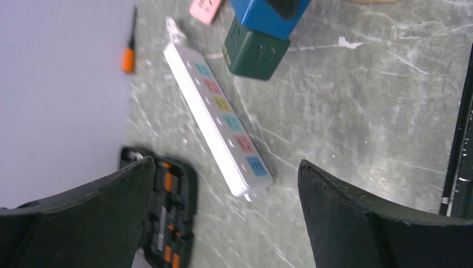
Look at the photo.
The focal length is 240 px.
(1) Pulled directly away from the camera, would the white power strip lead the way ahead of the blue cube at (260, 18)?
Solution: Yes
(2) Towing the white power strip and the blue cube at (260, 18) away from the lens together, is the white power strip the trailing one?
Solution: No
